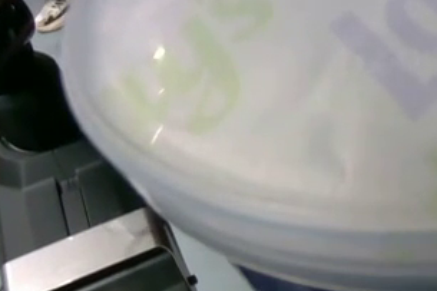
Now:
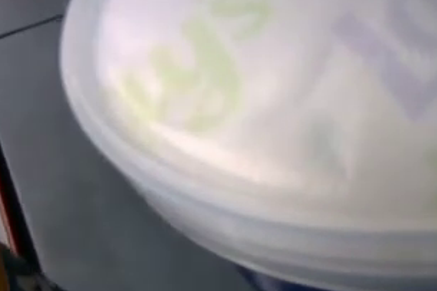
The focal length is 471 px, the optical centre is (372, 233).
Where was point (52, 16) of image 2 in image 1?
out of view
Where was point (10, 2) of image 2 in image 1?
out of view
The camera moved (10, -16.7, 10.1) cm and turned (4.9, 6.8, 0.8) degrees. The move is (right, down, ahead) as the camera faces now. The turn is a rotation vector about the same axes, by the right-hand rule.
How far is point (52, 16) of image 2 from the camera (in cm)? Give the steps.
Match in image 1: out of view, so can't triangulate
Depth ≈ 42.7 cm
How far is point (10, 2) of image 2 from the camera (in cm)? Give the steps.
Match in image 1: out of view, so can't triangulate
Depth ≈ 44.5 cm
